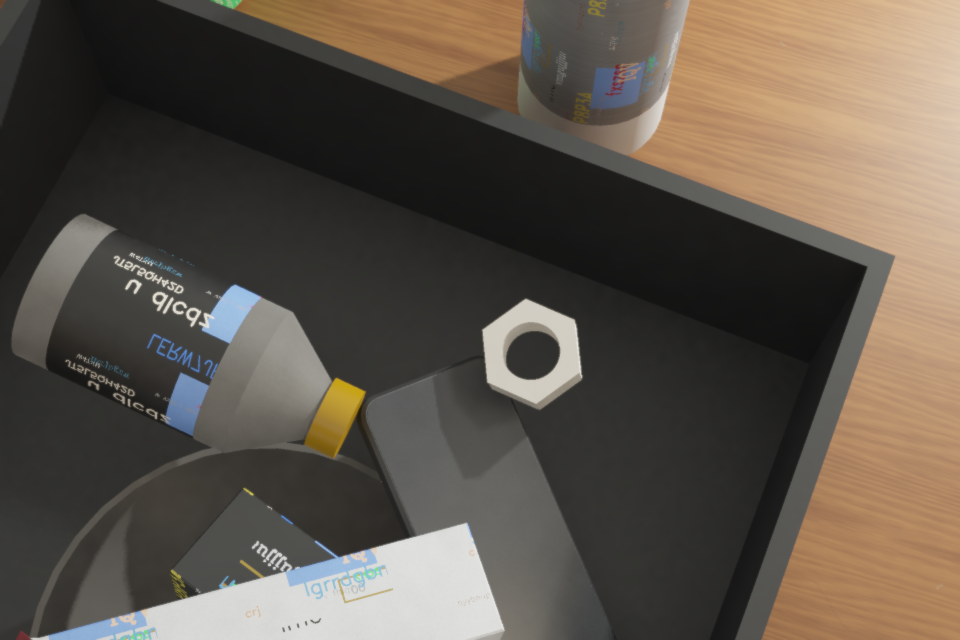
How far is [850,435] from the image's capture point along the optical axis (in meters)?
0.743

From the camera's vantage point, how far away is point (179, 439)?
0.735 meters

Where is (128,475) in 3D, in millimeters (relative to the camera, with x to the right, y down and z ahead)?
(-165, 73, 728)

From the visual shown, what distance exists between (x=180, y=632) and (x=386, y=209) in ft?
0.920

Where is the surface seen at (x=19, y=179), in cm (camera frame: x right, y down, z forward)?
(-22.1, -6.7, 74.4)

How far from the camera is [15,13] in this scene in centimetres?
68.5

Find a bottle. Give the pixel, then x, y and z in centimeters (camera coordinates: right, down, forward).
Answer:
(178,344), at (-11.6, 0.9, 59.8)

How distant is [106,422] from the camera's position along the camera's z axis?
73.8 centimetres

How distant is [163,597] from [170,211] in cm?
19.8

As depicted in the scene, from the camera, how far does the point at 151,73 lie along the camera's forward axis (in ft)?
2.493

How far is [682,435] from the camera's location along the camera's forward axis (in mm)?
738

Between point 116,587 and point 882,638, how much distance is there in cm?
34.5

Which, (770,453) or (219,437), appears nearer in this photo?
(219,437)

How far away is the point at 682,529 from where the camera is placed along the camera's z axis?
28.40 inches

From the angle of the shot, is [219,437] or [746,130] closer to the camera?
[219,437]

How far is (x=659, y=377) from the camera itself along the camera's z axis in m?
0.749

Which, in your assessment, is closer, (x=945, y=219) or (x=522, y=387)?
(x=522, y=387)

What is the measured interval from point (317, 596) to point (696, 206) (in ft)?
0.749
